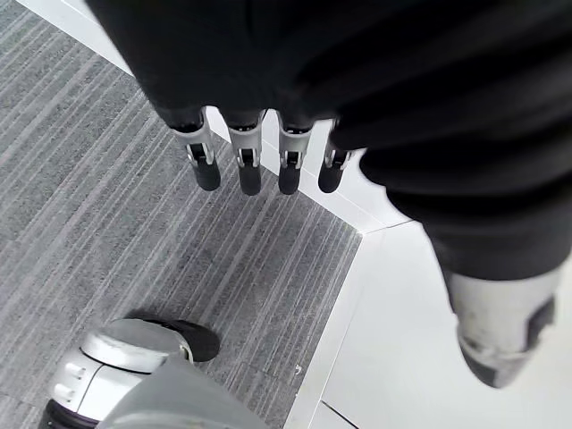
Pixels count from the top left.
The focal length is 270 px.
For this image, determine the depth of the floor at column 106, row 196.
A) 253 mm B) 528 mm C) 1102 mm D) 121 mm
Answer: B) 528 mm
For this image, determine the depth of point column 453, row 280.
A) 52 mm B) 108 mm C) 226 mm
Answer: B) 108 mm
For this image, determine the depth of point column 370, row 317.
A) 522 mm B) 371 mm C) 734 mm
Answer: A) 522 mm
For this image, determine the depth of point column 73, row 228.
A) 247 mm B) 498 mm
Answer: B) 498 mm
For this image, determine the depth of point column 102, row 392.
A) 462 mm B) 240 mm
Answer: B) 240 mm
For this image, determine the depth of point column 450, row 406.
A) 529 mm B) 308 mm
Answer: B) 308 mm
